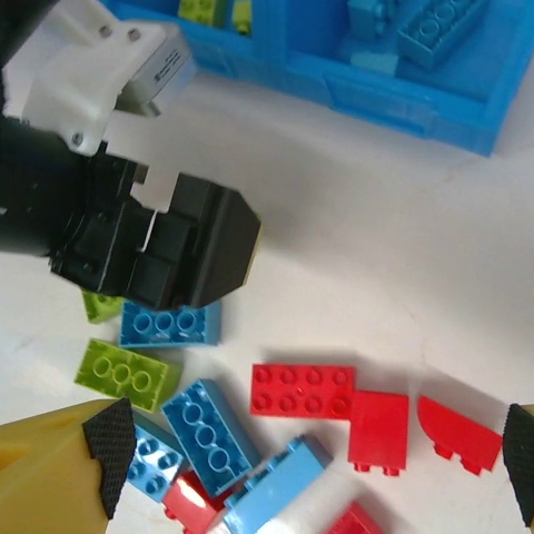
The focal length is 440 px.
1. Imagine showing someone this image flipped left-to-right; which object would they see farther left, the red lego at (x=456, y=434) or the light blue lego at (x=185, y=327)? Format: JSON
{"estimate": "the red lego"}
2. From the camera's view, does putting your hand on the right side of the light blue lego at (x=185, y=327) and pushing move the light blue lego at (x=185, y=327) toward the red lego at (x=456, y=434)? Format: JSON
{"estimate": "no"}
